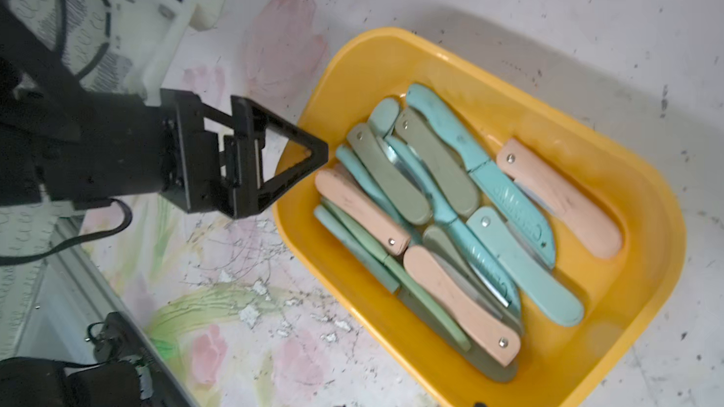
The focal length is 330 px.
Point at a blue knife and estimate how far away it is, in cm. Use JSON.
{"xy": [493, 181], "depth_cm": 23.9}
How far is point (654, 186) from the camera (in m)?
0.156
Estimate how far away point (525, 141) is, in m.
0.230
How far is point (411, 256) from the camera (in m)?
0.239
